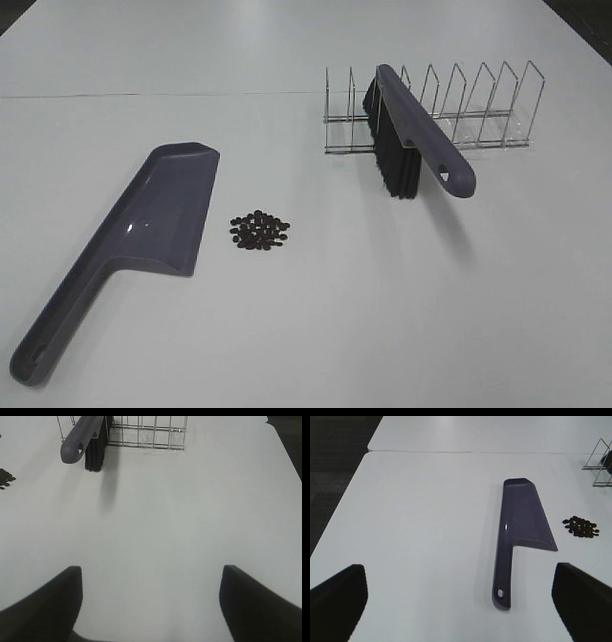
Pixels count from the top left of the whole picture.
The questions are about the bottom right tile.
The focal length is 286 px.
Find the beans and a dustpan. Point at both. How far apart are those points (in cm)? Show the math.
Beans: pixel (581, 526), depth ≈ 47.4 cm
Dustpan: pixel (518, 533), depth ≈ 45.7 cm
Difference in the image plane ≈ 10.7 cm
Depth difference = 47.4 − 45.7 = 1.7 cm
Distance = √(difference in the image plane² + depth difference²) = √(10.7² + 1.7²) = 10.8 cm
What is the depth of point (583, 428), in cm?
69.7
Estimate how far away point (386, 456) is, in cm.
59.7
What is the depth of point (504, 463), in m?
0.593
